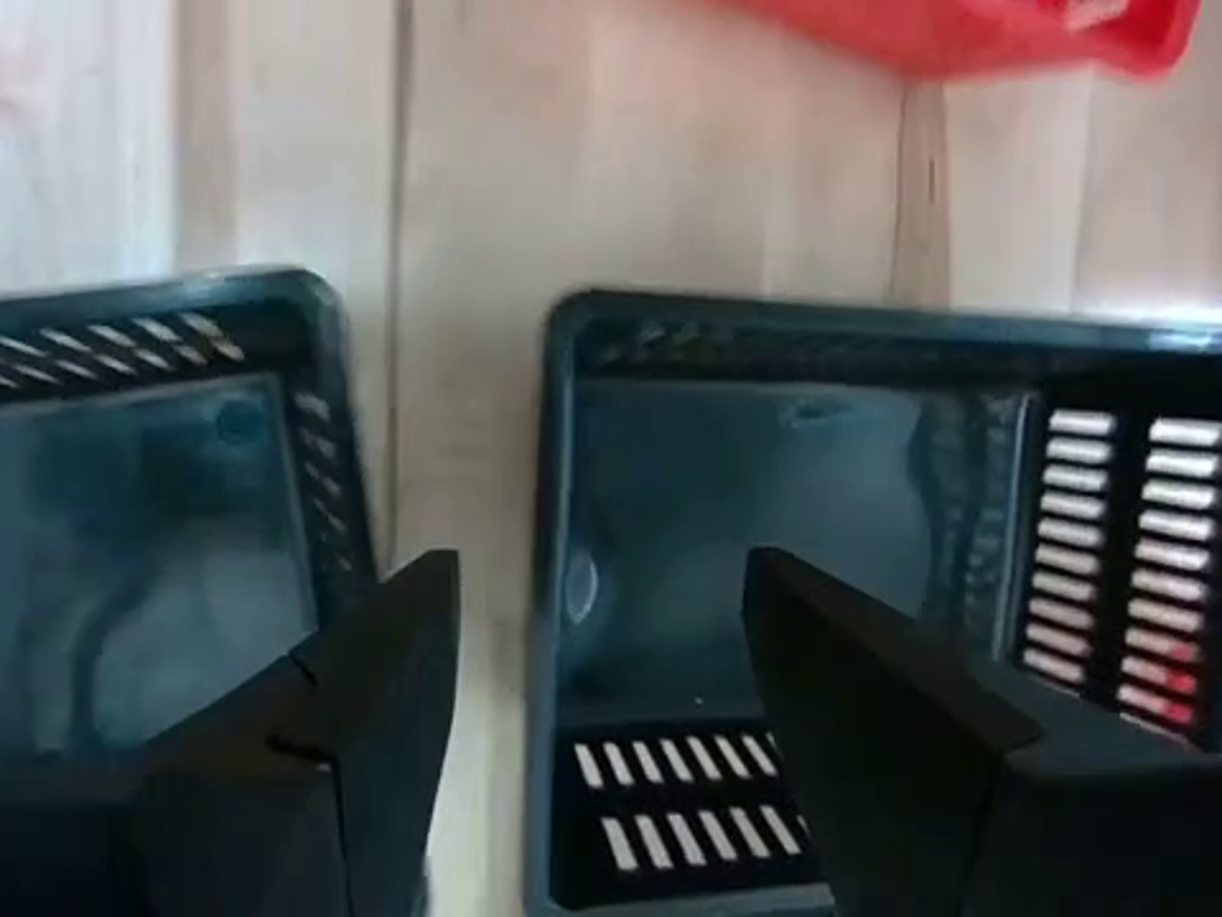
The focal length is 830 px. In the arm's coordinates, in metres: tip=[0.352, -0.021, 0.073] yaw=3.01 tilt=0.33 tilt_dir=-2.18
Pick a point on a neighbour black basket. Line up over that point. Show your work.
Neighbour black basket: pixel (19, 538)
Going straight down, the gripper lands at: (535, 512)
Offset right in the picture ≈ -0.106 m
Offset up in the picture ≈ -0.003 m
Picture right, in the arm's axes = (cos(yaw), sin(yaw)) = (cos(3.01), sin(3.01)) = (-0.991, 0.131)
Picture up, in the arm's axes = (-sin(yaw), cos(yaw)) = (-0.131, -0.991)
Move = offset right × picture right + offset up × picture up = -0.106 × (-0.991, 0.131) + (-0.003) × (-0.131, -0.991) = (0.105, -0.011) m
New position = tip + move = (0.352, -0.021) + (0.105, -0.011) = (0.457, -0.032) m
Length of the move = √(0.105² + (-0.011)²) = 0.106 m
Lined up before moving (within 0.02 m)? 0.106 ≥ 0.02, so no
